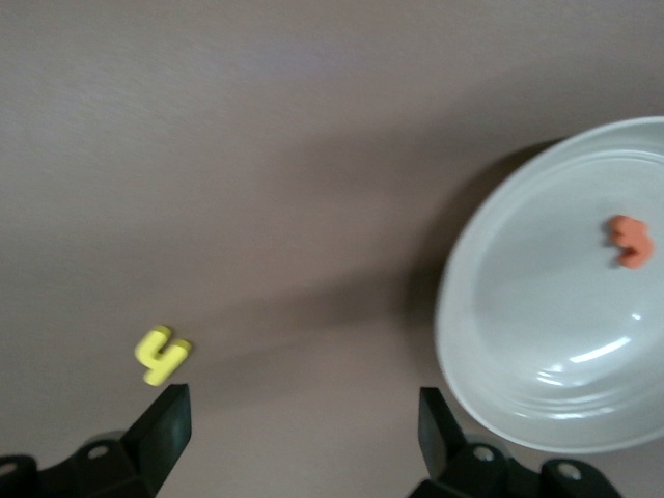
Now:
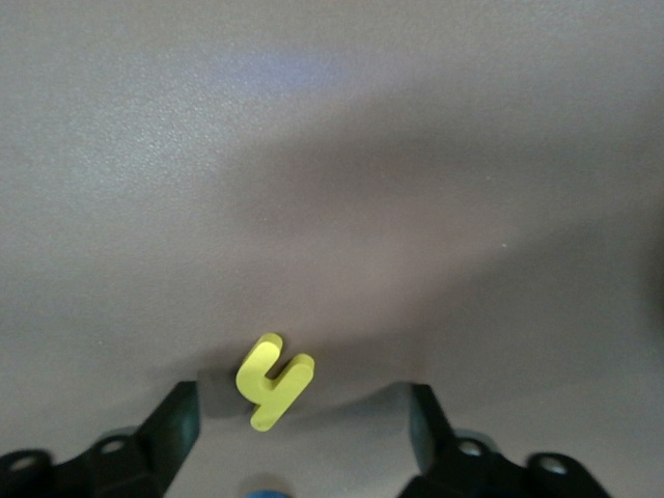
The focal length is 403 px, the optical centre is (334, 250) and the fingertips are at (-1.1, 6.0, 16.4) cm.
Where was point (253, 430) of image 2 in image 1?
[149, 384]
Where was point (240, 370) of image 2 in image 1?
[137, 347]
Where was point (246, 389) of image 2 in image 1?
[142, 359]
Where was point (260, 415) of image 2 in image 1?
[152, 375]
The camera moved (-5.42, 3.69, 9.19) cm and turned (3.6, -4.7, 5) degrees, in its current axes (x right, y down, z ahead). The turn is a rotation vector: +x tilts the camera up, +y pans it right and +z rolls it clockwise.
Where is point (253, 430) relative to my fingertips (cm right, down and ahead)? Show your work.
In image 1: (149, 384)
Lens distortion: small
With the camera's turn undone = (149, 384) rotated by (-3.6, 4.7, -5) degrees = (197, 422)
Shift in x = 197 - 253 = -56 px
Pixels from centre = 197 - 334 = -137 px
Depth = (focal length * move right - pixels from centre * move ahead) / shift = (403 * (-5.42) - (-137) * 9.19) / (-56) = (-2184.26 - (-1259.03)) / (-56) = -925.23 / (-56) = 16.5 cm
Right of the camera = (x - centre x) * depth / focal length = (253 - 334) * 16.5 / 403 = -3.3 cm
Down from the camera = (y - centre y) * depth / focal length = (430 - 250) * 16.5 / 403 = 7.4 cm
Offset = (right, down, depth) - fingertips = (-3.3, 7.4, 16.5) - (-1.1, 6.0, 16.4) = (-2.2, 1.4, 0.1) cm
If I closed now, would that point be between the fingertips? maybe
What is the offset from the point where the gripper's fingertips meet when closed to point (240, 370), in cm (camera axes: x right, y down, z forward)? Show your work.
In image 1: (137, 347)
Lens distortion: small
With the camera's turn undone = (137, 347) rotated by (-3.6, 4.7, -5) degrees = (183, 386)
Shift in x = 183 - 240 = -57 px
Pixels from centre = 183 - 334 = -151 px
Depth = (focal length * move right - pixels from centre * move ahead) / shift = (403 * (-5.42) - (-151) * 9.19) / (-57) = (-2184.26 - (-1387.69)) / (-57) = -796.57 / (-57) = 14.0 cm
Right of the camera = (x - centre x) * depth / focal length = (240 - 334) * 14.0 / 403 = -3.3 cm
Down from the camera = (y - centre y) * depth / focal length = (370 - 250) * 14.0 / 403 = 4.2 cm
Offset = (right, down, depth) - fingertips = (-3.3, 4.2, 14.0) - (-1.1, 6.0, 16.4) = (-2.2, -1.8, -2.4) cm
If I closed now, would that point be between the fingertips? no
